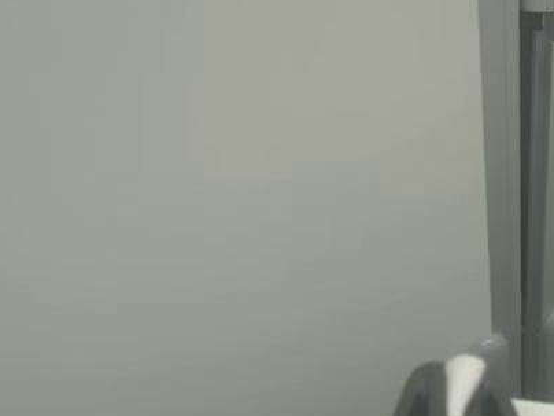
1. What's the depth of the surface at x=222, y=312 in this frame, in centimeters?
46.8cm
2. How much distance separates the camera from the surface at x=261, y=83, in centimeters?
41.0cm
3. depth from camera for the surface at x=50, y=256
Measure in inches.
17.0in
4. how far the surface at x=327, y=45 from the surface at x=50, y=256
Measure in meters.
0.198m
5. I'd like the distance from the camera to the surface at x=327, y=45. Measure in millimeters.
405mm
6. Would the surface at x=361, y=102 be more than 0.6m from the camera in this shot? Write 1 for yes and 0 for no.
0
